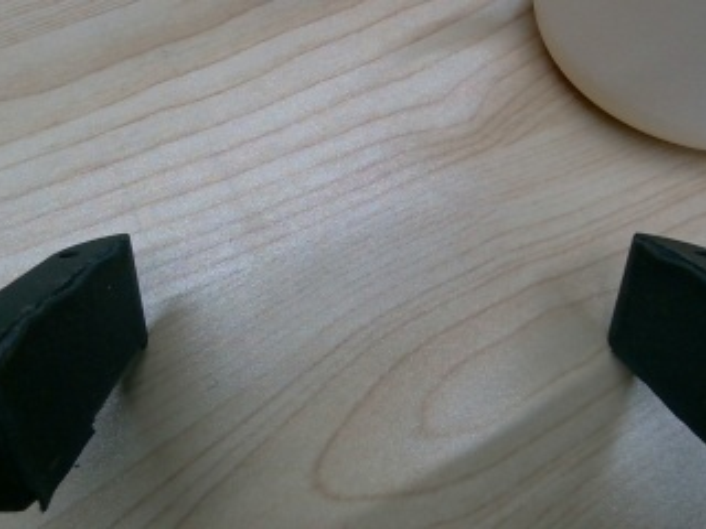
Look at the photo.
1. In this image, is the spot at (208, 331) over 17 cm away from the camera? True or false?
False.
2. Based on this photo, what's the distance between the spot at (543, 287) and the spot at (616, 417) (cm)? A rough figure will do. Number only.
3
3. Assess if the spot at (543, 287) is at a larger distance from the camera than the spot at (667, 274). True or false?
True.
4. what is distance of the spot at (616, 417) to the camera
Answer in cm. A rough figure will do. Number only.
9
